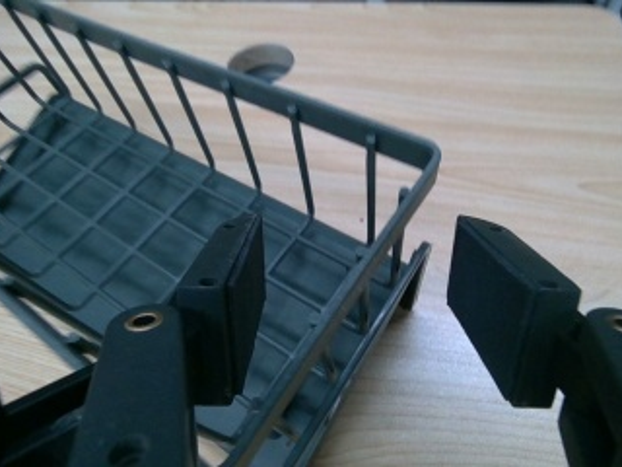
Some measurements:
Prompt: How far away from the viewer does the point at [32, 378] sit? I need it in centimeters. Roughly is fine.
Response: 20

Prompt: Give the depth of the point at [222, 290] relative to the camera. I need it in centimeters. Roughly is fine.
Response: 7

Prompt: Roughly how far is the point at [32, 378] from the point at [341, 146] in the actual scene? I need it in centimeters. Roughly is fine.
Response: 20

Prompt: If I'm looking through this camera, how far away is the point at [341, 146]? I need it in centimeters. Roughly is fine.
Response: 25

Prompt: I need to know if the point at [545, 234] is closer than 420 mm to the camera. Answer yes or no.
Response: Yes.

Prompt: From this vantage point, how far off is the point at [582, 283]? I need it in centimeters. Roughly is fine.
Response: 19

